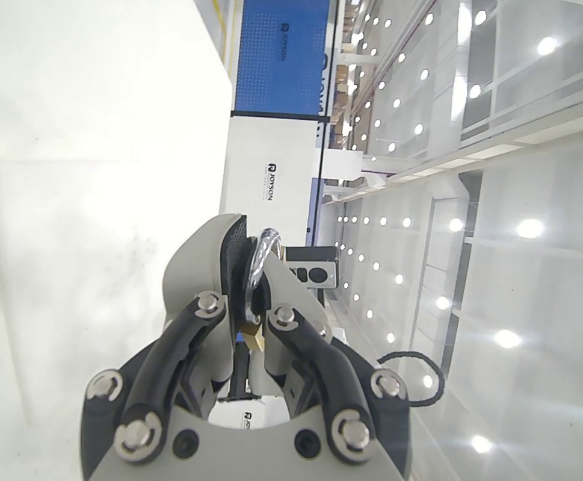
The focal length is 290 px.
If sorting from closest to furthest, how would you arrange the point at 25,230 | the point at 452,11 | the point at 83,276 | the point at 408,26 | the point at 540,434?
the point at 25,230 → the point at 83,276 → the point at 540,434 → the point at 452,11 → the point at 408,26

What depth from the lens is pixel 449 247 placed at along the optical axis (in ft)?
23.460

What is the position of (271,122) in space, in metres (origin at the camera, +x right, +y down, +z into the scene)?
(-0.222, -1.282, 3.131)

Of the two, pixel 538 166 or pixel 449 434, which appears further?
pixel 449 434

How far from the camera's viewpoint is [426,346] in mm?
7262

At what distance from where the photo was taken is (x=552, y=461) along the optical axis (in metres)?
4.774

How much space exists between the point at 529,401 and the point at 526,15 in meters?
6.693

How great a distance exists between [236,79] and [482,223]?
5961 millimetres

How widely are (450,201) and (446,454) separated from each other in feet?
18.817

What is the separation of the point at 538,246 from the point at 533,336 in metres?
1.629

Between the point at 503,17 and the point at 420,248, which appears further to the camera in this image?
the point at 420,248

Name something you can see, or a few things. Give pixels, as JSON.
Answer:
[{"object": "shackle", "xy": [265, 245]}]

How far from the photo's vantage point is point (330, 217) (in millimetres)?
9046

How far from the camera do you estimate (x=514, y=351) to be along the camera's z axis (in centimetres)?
566.1

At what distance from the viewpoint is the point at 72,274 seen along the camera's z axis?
0.691 ft

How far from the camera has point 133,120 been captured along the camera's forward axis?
270 millimetres

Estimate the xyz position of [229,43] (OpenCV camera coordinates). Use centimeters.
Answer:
(-66.0, -213.4, 301.5)

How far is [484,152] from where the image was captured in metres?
6.081
